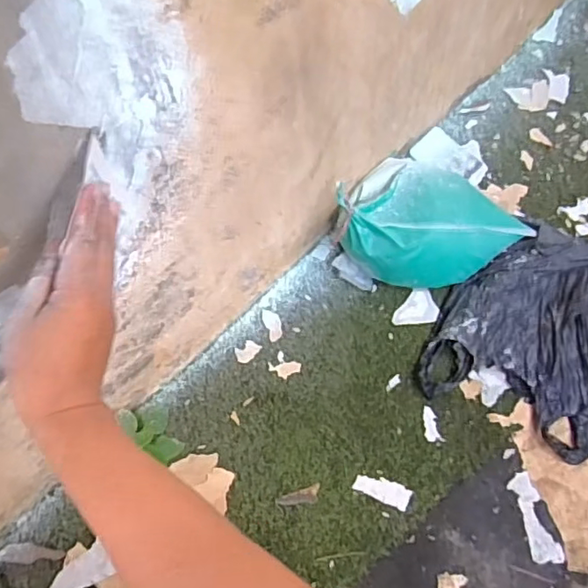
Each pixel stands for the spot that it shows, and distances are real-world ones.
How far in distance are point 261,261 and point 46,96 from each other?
0.443 metres

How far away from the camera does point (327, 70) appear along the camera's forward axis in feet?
2.084

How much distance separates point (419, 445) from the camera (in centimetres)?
79.4

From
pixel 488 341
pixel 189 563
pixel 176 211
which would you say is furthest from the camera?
pixel 488 341

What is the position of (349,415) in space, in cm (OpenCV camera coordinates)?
(7.8, 16.8, 80.9)

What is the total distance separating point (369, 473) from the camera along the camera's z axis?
0.781 meters

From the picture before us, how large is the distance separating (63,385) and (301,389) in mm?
461

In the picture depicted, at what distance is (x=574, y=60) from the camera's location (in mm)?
1113

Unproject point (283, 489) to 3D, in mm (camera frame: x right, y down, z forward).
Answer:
(-14, 253, 765)

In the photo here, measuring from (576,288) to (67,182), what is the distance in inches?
29.58

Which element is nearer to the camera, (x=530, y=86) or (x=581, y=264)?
(x=581, y=264)

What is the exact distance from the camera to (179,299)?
707mm

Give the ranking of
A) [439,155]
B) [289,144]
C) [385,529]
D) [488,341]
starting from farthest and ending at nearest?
[439,155]
[488,341]
[385,529]
[289,144]

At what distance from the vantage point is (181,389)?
81.9cm

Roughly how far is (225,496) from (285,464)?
8.6cm

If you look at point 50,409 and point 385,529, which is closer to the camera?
point 50,409

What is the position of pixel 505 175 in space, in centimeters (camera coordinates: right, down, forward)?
(36.9, -20.8, 98.7)

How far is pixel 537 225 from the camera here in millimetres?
924

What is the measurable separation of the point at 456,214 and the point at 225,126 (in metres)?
0.435

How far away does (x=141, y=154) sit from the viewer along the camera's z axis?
49.6cm

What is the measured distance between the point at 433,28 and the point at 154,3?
486mm

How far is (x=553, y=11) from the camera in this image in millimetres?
1159

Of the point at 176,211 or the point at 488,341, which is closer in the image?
the point at 176,211
